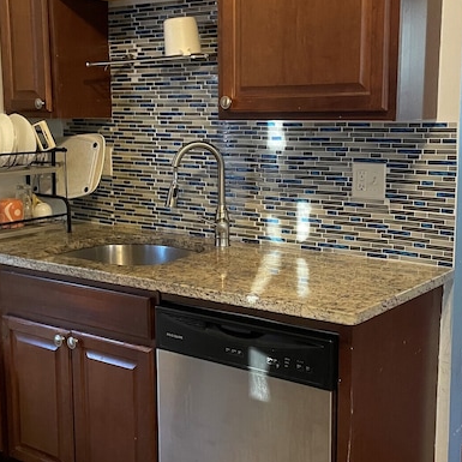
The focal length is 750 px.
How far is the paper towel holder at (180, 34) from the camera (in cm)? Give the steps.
Edge pixels: (182, 16), (182, 57)
True size ≈ 14.4 cm
Size in pixels = 57 − 16 = 41 px
Distance = focal length × true size / size in pixels = 750 × 14.4 / 41 = 263.4 cm
